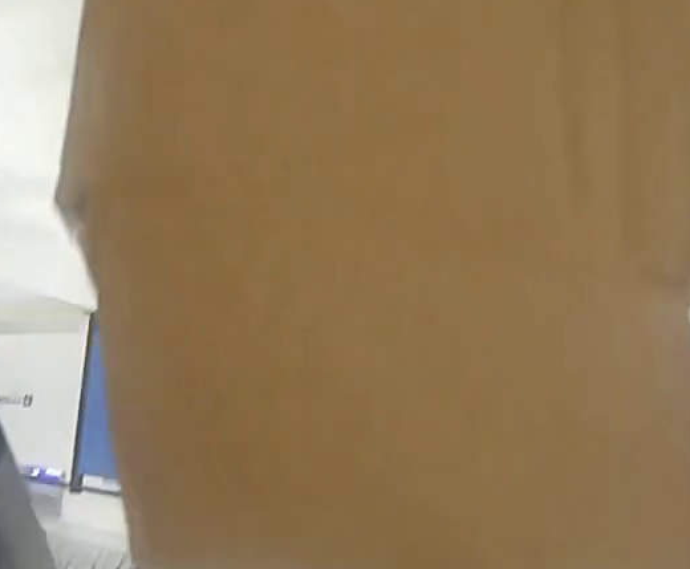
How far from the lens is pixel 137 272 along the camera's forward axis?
2.66 inches

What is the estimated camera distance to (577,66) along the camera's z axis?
90 millimetres

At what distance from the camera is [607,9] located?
0.09 metres

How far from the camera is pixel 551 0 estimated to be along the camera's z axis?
0.296 feet

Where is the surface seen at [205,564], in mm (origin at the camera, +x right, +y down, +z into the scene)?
(-14, 30, 65)

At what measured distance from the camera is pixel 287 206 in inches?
2.93

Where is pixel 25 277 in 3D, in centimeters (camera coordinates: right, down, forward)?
(-24.9, -0.6, 46.5)

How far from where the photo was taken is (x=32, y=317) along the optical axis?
4.38 meters

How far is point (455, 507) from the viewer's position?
2.84 inches

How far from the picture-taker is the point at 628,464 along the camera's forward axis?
0.08m

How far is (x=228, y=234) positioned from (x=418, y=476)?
3.4 centimetres

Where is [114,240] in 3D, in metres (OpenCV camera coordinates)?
(-0.025, -0.005, 0.068)

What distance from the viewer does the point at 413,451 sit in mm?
72

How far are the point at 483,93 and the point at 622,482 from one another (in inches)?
1.96
